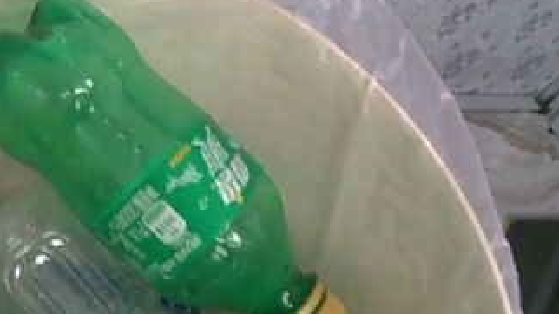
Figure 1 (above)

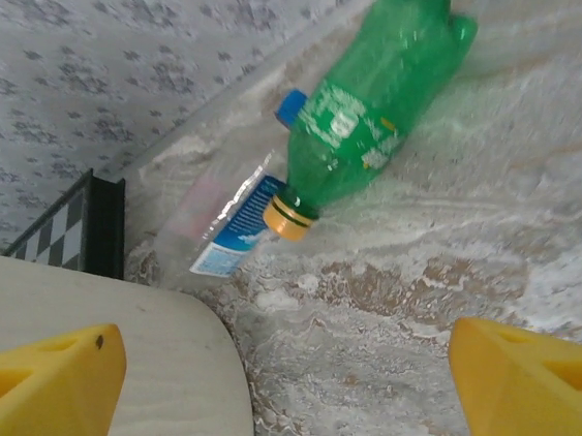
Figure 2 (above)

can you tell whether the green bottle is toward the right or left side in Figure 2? Right.
